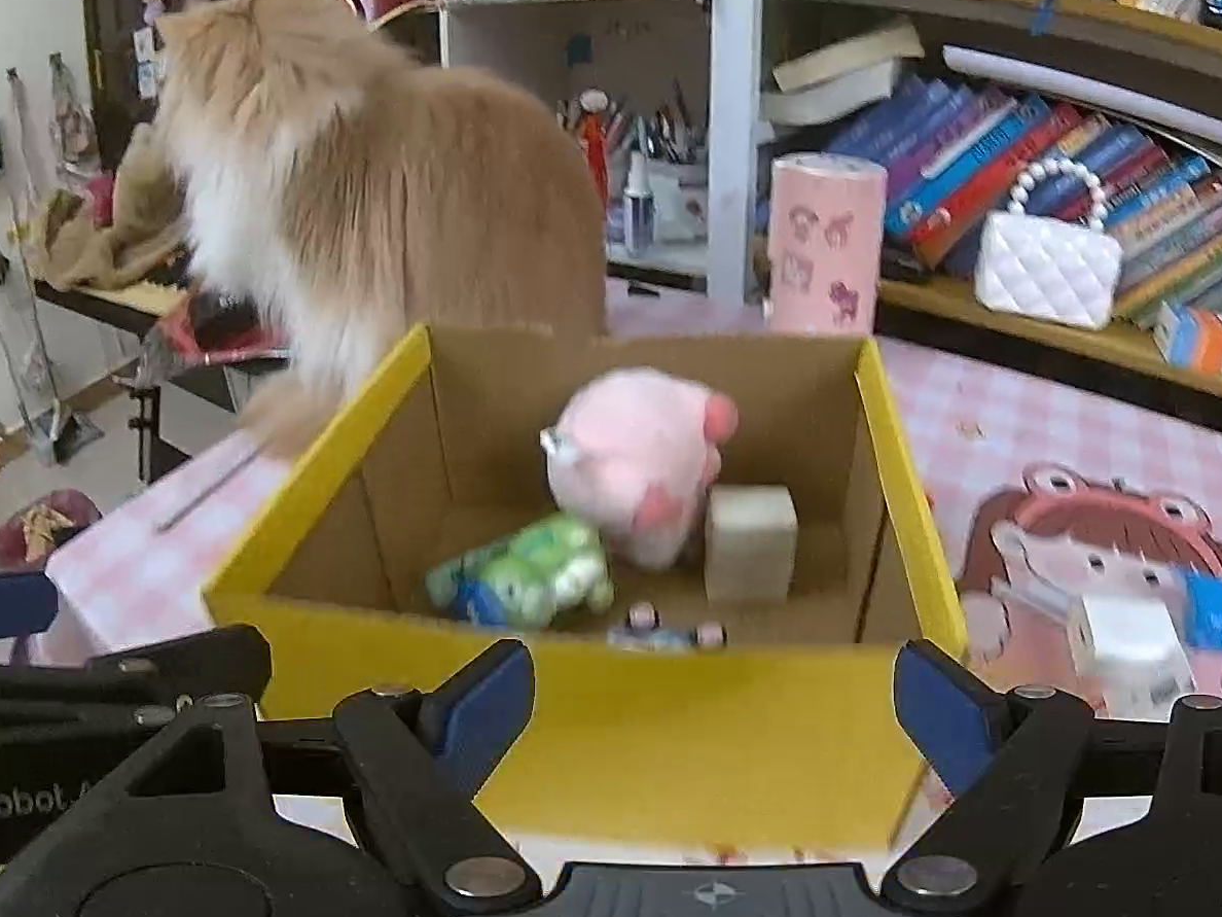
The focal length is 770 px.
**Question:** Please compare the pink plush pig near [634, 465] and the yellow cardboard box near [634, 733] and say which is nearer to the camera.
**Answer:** yellow cardboard box

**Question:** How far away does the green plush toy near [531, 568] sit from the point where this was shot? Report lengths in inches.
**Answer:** 13.4

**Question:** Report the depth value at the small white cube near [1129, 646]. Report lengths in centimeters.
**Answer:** 32.3

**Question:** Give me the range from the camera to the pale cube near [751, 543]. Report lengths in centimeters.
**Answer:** 35.7

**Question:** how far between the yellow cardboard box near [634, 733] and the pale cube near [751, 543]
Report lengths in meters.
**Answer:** 0.148

